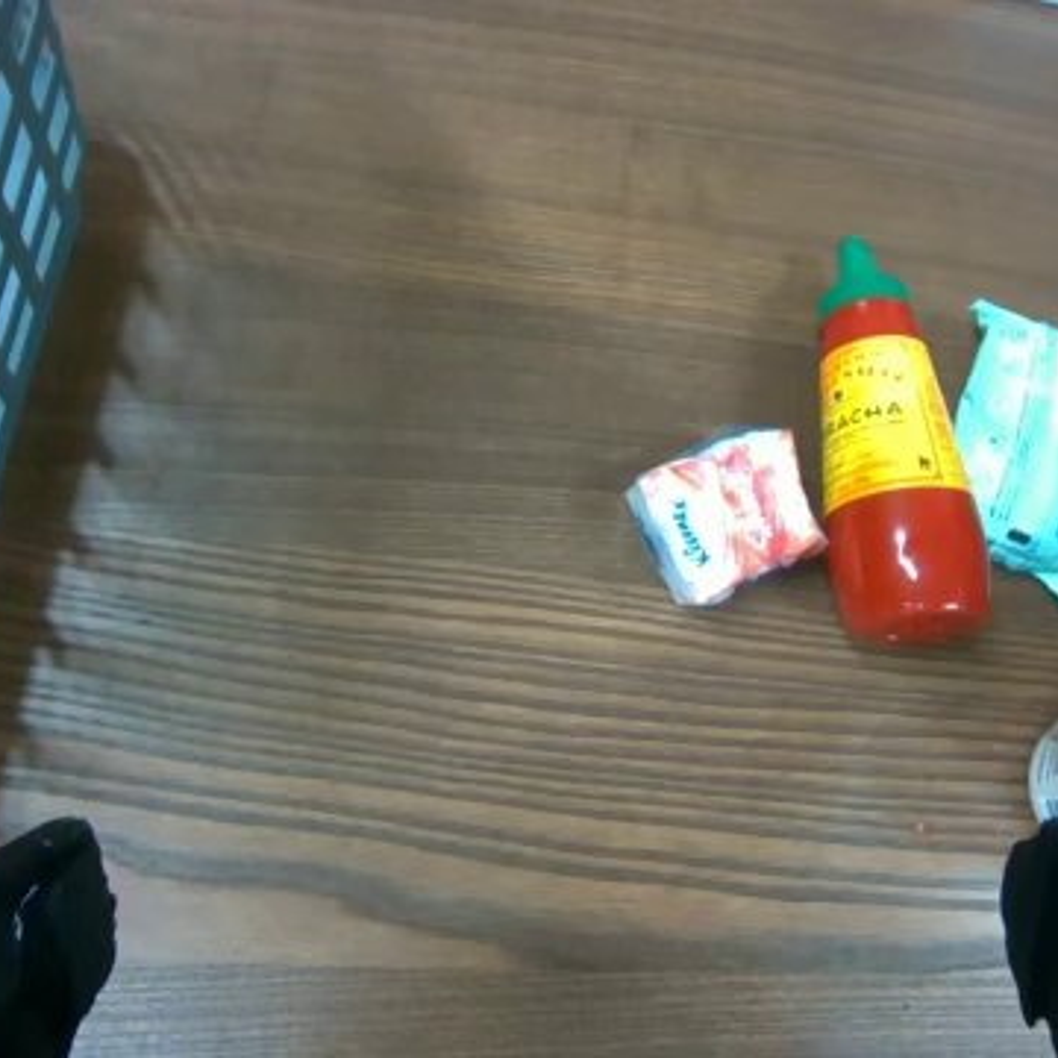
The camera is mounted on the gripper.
Query: Is the width of the bottle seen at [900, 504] smaller than 3 centimeters? Write 1 for yes and 0 for no.
Result: 0
Query: What 3D move in camera directions (left/right, up/down, forward/back) takes the package seen at [1050, 380] to the position of the bottle seen at [900, 504]?
Result: 8.4 centimeters to the left, 5.6 centimeters down, 5.1 centimeters back
